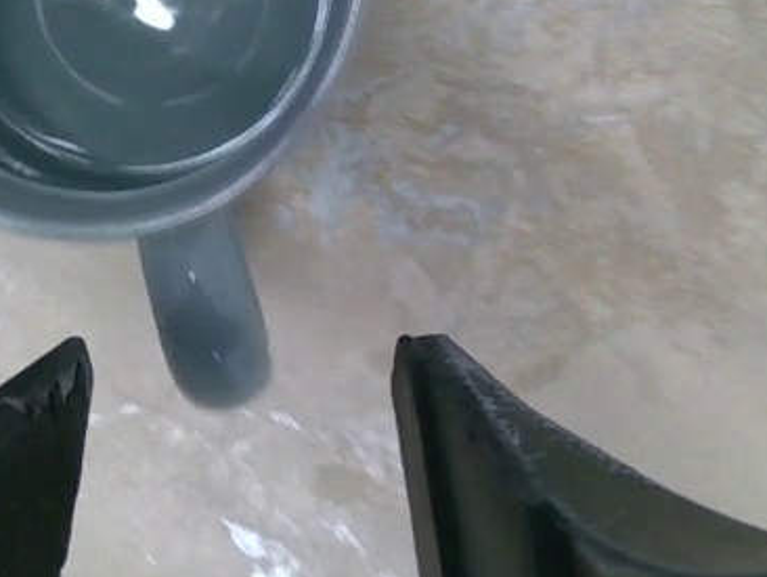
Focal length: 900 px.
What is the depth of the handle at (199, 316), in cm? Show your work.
True size ≈ 1.8 cm
Endpoints: (158, 330), (256, 299)
Size in pixels = √((256 − 158)² + (330 − 299)²) = 103 px
Depth = focal length × true size / size in pixels = 900 × 1.8 / 103 = 15.7 cm
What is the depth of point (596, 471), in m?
0.09
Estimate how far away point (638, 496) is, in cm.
8.4
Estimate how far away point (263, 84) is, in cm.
21.7
